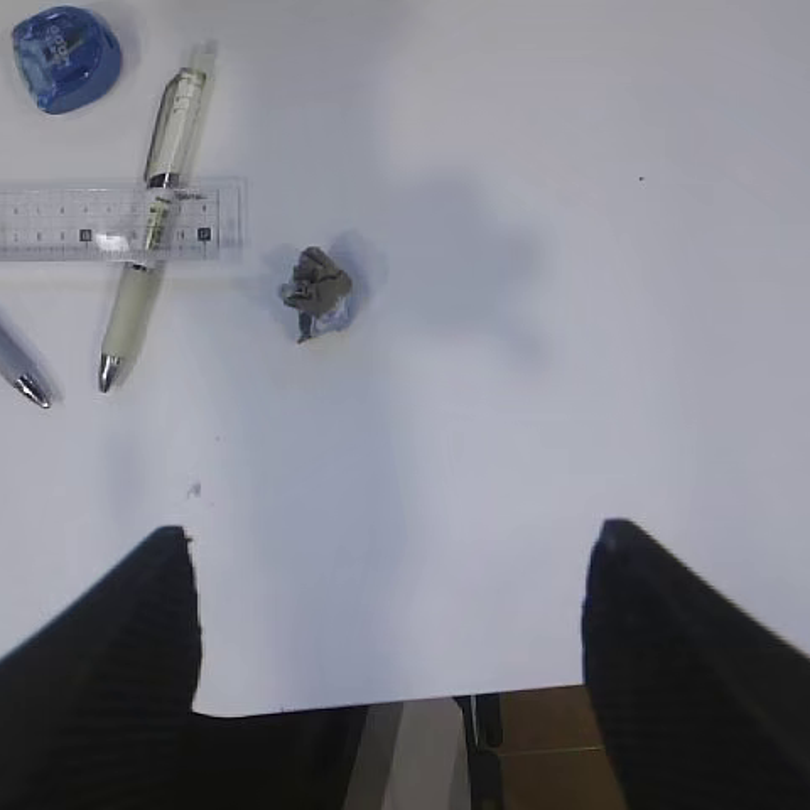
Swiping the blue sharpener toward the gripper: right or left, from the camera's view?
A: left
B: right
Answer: B
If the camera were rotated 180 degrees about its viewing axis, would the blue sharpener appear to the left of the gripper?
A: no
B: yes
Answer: A
